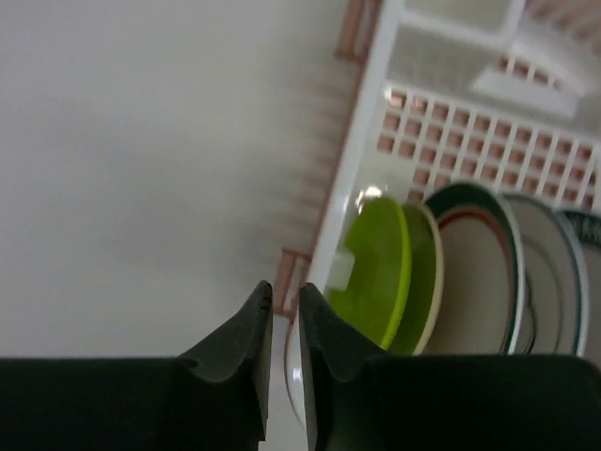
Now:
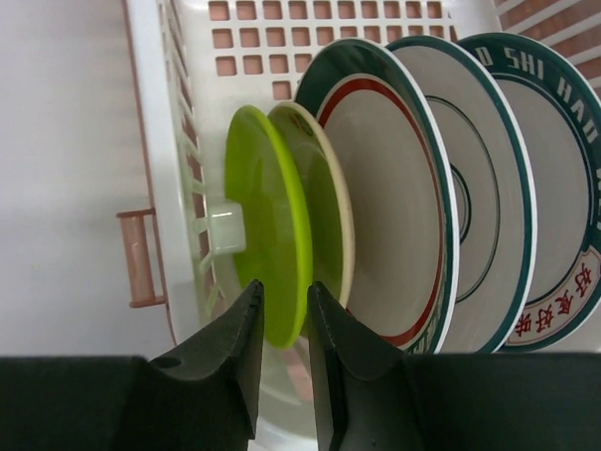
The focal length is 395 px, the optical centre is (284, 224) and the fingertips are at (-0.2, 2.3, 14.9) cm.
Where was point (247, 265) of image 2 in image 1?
[341, 303]
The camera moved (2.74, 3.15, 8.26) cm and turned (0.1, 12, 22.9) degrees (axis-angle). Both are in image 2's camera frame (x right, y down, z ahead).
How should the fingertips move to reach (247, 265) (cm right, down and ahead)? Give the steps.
In image 1: (341, 303)
Lens distortion: small
With the camera's turn undone = (341, 303) rotated by (-0.1, -12, -22.9) degrees = (286, 291)
Disparity in x = 286 − 247 = 39 px
Pixels from centre = 286 − 284 = 2 px
Depth = (focal length × move right − pixels from centre × move ahead) / disparity = (395 × 2.74 − 2 × 8.26) / 39 = (1082.3 − 16.52) / 39 = 1065.78 / 39 = 27.3 cm
Right of the camera = (x − centre x) × depth / focal length = (247 − 284) × 27.3 / 395 = -2.6 cm
Down from the camera = (y − centre y) × depth / focal length = (265 − 224) × 27.3 / 395 = 2.8 cm
From the fingertips = (right, down, depth) − fingertips = (-2.6, 2.8, 27.3) − (-0.2, 2.3, 14.9) = (-2.4, 0.5, 12.4) cm
Would closing now pinch that exact spot? no
